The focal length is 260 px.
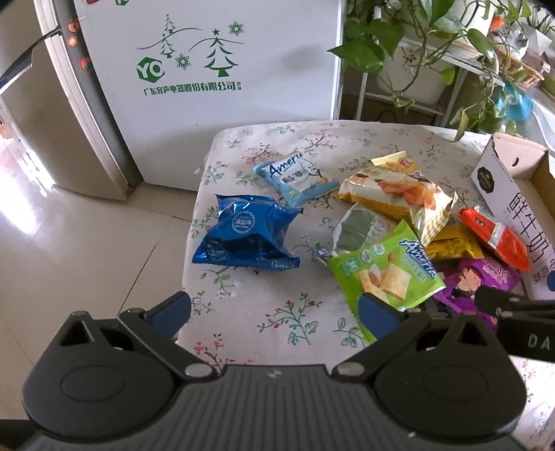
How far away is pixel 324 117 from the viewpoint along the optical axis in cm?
39.4

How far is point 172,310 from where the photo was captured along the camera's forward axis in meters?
0.11

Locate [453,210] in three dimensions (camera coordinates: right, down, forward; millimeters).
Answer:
(230, -29, 274)

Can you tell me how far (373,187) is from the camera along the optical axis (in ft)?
0.77

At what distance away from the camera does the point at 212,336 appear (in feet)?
0.68

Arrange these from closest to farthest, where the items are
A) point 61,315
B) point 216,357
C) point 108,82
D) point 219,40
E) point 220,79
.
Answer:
point 216,357
point 219,40
point 220,79
point 108,82
point 61,315

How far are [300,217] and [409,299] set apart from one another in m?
0.14

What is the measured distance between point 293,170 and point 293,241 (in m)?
0.09

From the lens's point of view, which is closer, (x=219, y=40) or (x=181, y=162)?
(x=219, y=40)

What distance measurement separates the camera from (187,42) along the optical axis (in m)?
0.32

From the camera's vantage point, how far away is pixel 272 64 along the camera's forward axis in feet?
1.10

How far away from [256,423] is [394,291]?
0.17 metres

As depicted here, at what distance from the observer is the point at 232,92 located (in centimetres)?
39.4

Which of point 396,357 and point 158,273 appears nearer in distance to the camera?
point 396,357

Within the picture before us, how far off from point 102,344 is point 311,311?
17.9cm

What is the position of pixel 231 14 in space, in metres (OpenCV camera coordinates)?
(-0.062, -0.318, 0.272)

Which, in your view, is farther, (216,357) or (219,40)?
(219,40)

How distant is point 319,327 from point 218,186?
0.20 meters

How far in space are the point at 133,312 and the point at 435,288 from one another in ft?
0.68

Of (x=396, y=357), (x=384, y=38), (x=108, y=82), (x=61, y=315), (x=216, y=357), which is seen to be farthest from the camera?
(x=61, y=315)

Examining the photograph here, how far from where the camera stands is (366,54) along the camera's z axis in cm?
25.5

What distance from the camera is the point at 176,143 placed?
53.1 centimetres

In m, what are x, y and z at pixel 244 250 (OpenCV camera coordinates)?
(-0.025, 0.015, 0.215)
